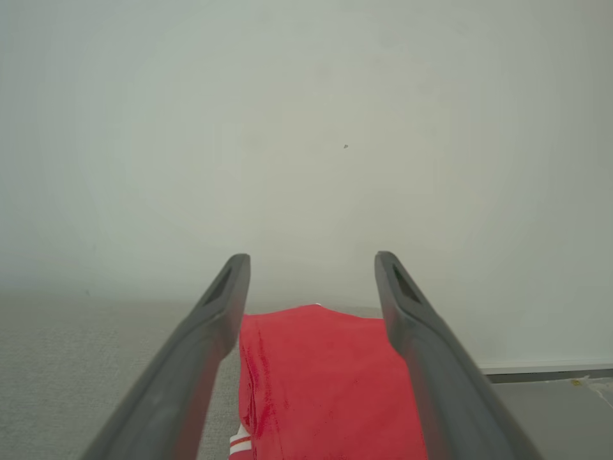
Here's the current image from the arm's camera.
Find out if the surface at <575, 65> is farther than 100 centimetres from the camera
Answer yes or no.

no

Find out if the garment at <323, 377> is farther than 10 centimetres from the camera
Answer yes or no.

yes

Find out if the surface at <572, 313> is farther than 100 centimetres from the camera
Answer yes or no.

no

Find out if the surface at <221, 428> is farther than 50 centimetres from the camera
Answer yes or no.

no

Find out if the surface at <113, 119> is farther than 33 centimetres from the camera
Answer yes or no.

yes

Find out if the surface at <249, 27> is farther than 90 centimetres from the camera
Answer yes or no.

no

